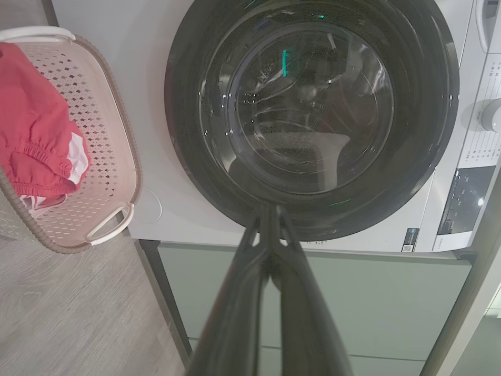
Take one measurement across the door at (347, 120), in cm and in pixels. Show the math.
Real size ≈ 49.3 cm
Opposite edges: (167, 120), (454, 120)
Size in the image = 454 − 167 = 287 px
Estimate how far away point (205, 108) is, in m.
0.466
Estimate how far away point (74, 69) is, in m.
0.422
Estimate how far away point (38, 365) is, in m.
0.457
